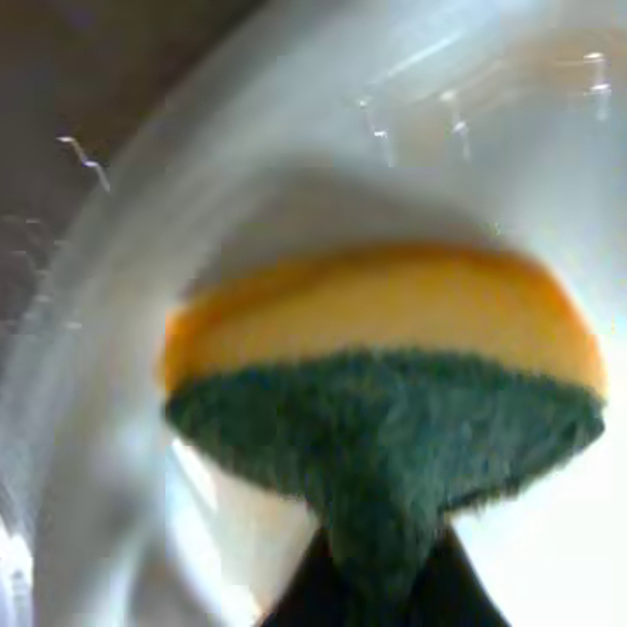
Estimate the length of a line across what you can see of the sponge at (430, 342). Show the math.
Physical size ≈ 4.9 cm
Endpoints: (267, 487), (524, 260)
Apparent size = √((524 − 267)² + (487 − 260)²) = 343 px
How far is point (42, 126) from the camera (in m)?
0.072
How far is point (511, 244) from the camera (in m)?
0.082
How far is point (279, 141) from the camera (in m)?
0.073
